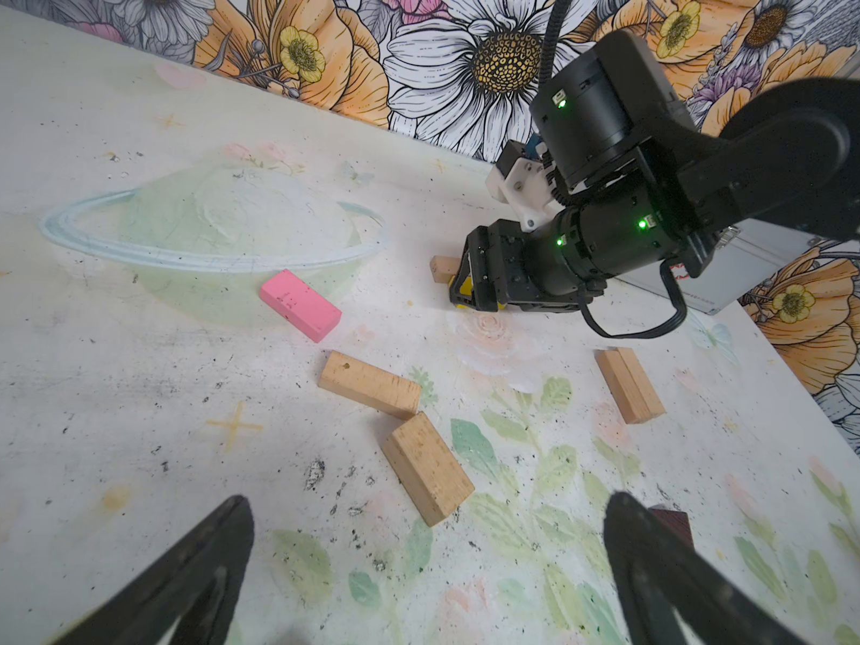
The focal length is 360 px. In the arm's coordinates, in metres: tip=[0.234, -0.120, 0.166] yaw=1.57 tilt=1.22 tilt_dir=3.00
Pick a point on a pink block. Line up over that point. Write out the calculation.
Pink block: at (309, 312)
Spot straight below the gripper: (325, 594)
Gap right in the picture: about -0.046 m
Gap up in the picture: about 0.167 m
Picture right, in the arm's axes = (cos(yaw), sin(yaw)) = (cos(1.57), sin(1.57)) = (0.001, 1.000)
Picture up, in the arm's axes = (-sin(yaw), cos(yaw)) = (-1.000, 0.001)
Move = gap right * picture right + gap up * picture up = -0.046 * (0.001, 1.000) + 0.167 * (-1.000, 0.001) = (-0.167, -0.046) m
New position = tip + move = (0.234, -0.120) + (-0.167, -0.046) = (0.067, -0.166) m
Length of the move = sqrt((-0.167)^2 + (-0.046)^2) = 0.173 m
Lined up already (within 0.02 m)? 0.173 >= 0.02, so no
